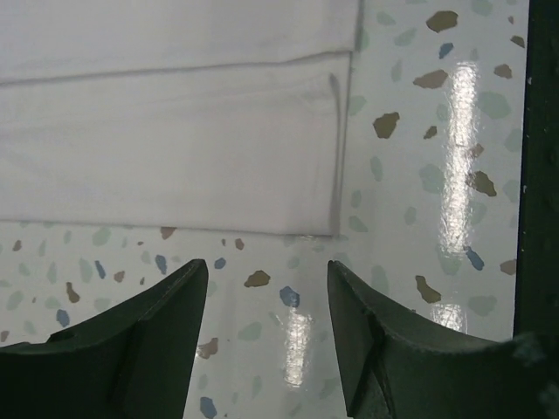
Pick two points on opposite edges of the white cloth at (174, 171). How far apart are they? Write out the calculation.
Physical size ≈ 12.5 cm
Edges: (174, 71), (174, 225)
Apparent size = 225 - 71 = 154 px
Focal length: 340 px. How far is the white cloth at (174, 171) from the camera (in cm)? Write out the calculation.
Distance from the camera = focal length · physical size / apparent size = 340 · 12.5 / 154 = 27.6 cm
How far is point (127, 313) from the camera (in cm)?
8.8
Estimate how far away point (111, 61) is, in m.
0.292
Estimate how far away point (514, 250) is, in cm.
19.9
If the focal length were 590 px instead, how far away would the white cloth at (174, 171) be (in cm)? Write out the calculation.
Distance from the camera = focal length · physical size / apparent size = 590 · 12.5 / 154 = 47.9 cm
